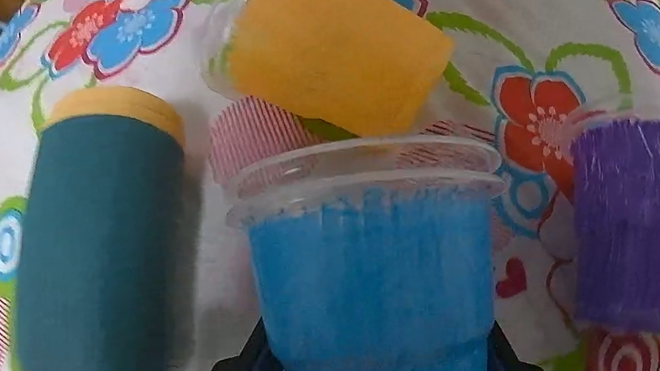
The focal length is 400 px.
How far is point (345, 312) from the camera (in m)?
0.08
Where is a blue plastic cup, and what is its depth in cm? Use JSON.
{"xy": [370, 235], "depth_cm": 7.8}
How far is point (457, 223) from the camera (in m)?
0.09
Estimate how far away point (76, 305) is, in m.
0.10
